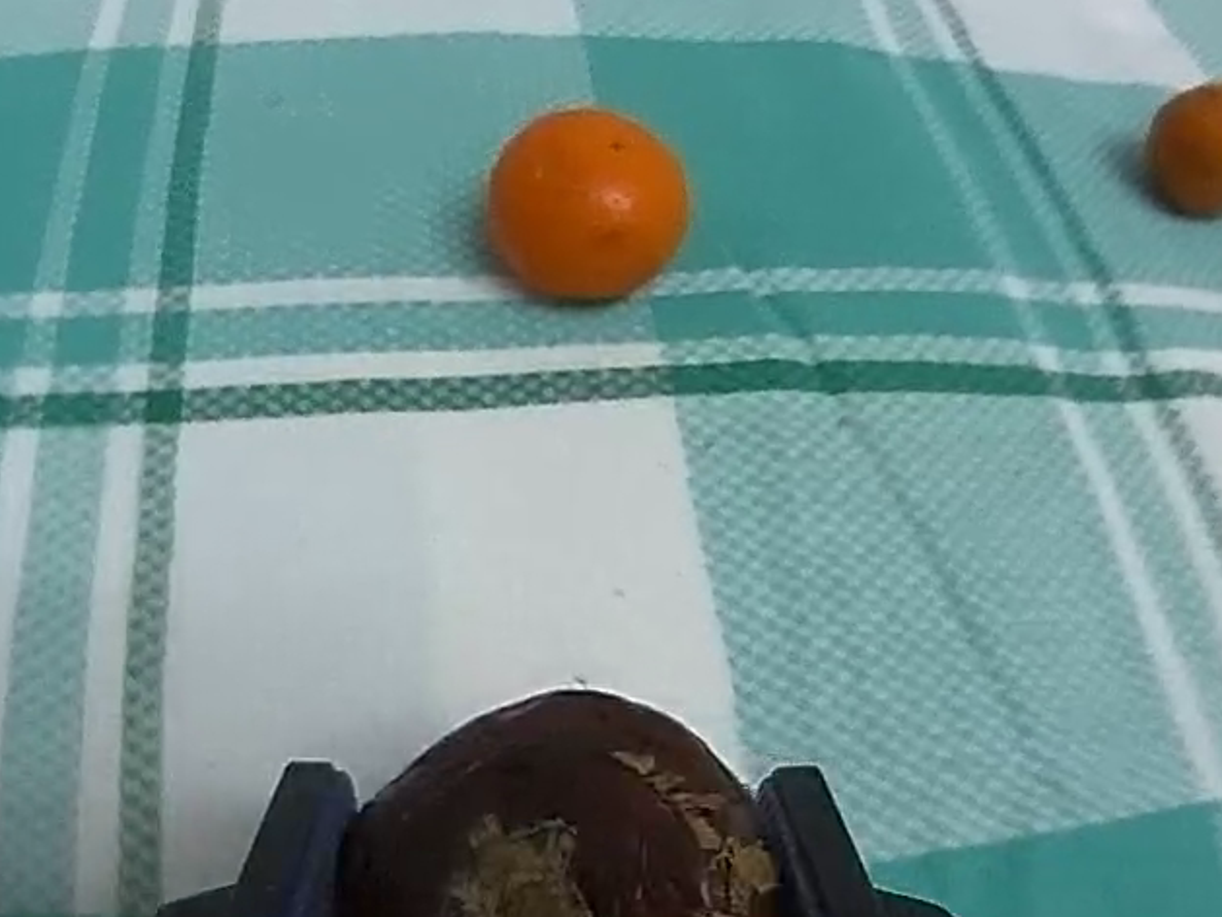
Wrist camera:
Prompt: For a two-finger grasp, how wide is the small orange fruit at (587, 199)?
A: 15 mm
B: 33 mm
C: 70 mm
Response: B: 33 mm

Prompt: Which of the round dark brown fruit at (556, 900) and the green plaid cloth is the camera farther from?
A: the green plaid cloth
B: the round dark brown fruit
Response: A: the green plaid cloth

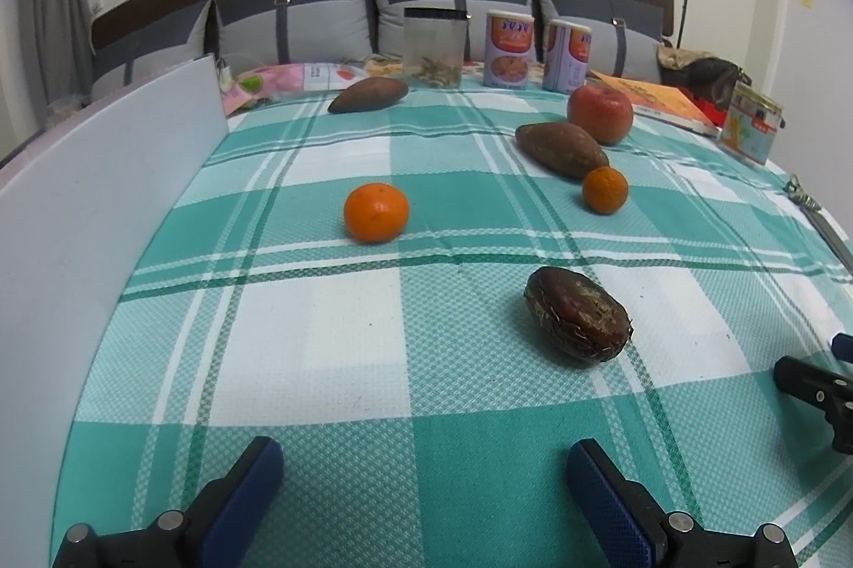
Prompt: For a two-finger grasp, how wide is the orange fruit at (375, 211)? Give it in millimeters.
Response: 32 mm

Prompt: Which of the red apple and the brown fruit at (563, 148) is the camera farther from?
A: the brown fruit
B: the red apple
Response: B: the red apple

